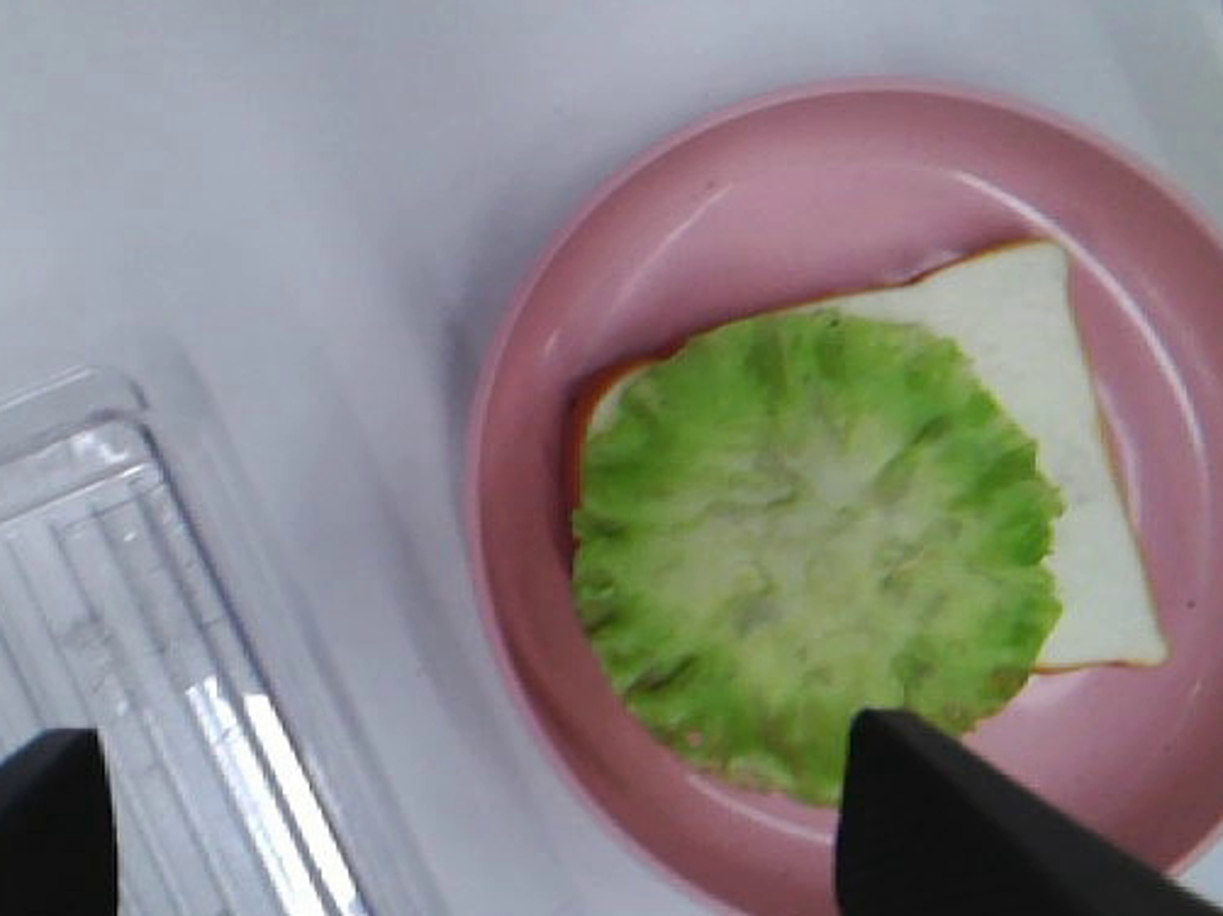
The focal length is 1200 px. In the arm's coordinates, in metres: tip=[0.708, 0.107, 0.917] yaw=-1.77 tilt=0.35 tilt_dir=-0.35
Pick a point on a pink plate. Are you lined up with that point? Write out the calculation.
Pink plate: pixel (846, 186)
Where the gripper would land: (416, 598)
Gap right in the picture ≈ 0.108 m
Gap up in the picture ≈ 0.106 m
Picture right, in the arm's axes = (cos(yaw), sin(yaw)) = (cos(-1.77), sin(-1.77)) = (-0.198, -0.980)
Picture up, in the arm's axes = (-sin(yaw), cos(yaw)) = (0.980, -0.198)
Move = gap right * picture right + gap up * picture up = 0.108 * (-0.198, -0.980) + 0.106 * (0.980, -0.198) = (0.082, -0.127) m
Target = tip + move = (0.708, 0.107) + (0.082, -0.127) = (0.790, -0.020) m
Length of the move = sqrt(0.082^2 + (-0.127)^2) = 0.151 m
Lined up (within 0.02 m)? 0.151 >= 0.02, so no
